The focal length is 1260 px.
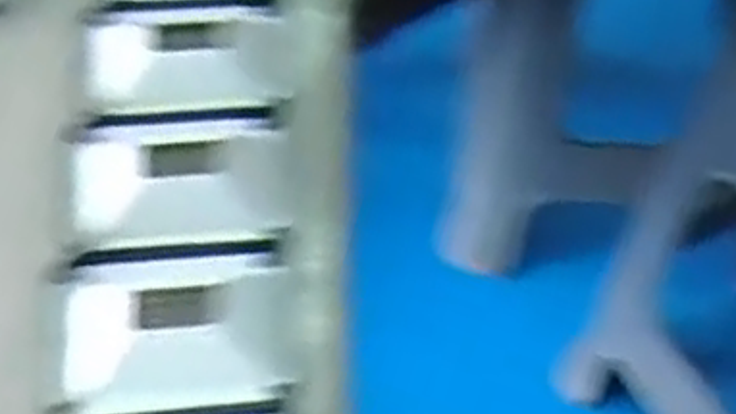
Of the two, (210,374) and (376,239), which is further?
(376,239)

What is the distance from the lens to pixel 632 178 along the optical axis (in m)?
1.344

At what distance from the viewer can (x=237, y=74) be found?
1.660ft

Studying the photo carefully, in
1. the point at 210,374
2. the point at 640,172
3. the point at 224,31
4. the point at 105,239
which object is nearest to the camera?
the point at 210,374

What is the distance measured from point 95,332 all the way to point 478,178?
956mm

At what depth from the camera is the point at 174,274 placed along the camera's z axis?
445mm

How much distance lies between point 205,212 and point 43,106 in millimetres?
90

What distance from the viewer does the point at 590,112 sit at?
1.717m

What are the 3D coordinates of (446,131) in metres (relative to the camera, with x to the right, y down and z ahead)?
(0.089, -0.085, 1.426)

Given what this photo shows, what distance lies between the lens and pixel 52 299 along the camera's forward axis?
438mm

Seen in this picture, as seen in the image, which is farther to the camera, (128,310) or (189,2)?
(189,2)

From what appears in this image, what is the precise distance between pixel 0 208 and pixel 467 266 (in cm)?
102.0

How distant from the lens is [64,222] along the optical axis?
46.3 centimetres

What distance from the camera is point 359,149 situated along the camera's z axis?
4.631ft

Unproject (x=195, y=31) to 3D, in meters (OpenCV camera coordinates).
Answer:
(-0.070, -0.071, 0.515)

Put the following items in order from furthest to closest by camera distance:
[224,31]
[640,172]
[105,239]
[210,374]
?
[640,172], [224,31], [105,239], [210,374]

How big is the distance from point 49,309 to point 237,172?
0.281ft

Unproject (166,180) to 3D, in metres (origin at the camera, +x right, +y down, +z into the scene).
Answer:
(-0.074, -0.010, 0.468)

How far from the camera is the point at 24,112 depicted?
49.9 centimetres

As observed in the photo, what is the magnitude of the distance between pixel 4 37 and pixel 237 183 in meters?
0.133

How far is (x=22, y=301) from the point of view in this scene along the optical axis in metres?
0.434

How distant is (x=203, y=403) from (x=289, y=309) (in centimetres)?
5.2
